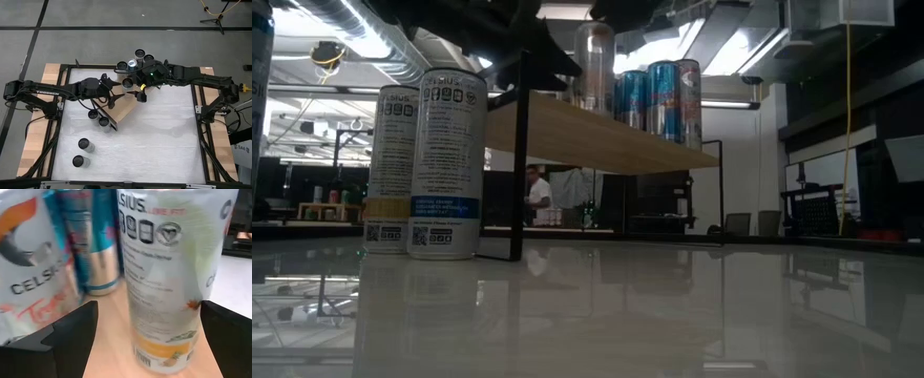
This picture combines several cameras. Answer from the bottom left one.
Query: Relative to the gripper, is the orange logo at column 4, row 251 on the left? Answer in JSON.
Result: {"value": true}
